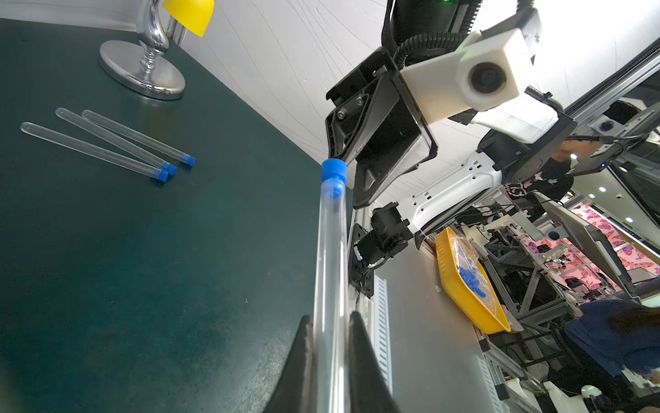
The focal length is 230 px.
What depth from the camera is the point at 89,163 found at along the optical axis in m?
0.320

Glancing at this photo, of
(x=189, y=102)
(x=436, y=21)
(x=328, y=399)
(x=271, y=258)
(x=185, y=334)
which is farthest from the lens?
(x=189, y=102)

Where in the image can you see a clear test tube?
(330, 257)

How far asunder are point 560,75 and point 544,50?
8.1 cm

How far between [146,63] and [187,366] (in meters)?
0.541

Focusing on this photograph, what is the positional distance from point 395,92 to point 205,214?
1.114 ft

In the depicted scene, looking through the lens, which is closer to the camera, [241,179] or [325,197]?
[325,197]

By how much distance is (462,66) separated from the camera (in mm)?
156

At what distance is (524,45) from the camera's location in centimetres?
14.1

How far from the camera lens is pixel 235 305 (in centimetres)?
32.5

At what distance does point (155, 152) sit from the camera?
401 millimetres

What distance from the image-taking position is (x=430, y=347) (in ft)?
1.738

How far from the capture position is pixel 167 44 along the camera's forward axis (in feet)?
1.543

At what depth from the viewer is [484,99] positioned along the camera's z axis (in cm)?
15.8

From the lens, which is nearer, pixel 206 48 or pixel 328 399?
pixel 328 399

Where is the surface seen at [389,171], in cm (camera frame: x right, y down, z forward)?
(5.0, -2.0, 18.2)

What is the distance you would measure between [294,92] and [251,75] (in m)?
0.141

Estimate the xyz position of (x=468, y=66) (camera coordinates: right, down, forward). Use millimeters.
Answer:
(94, -82, 153)
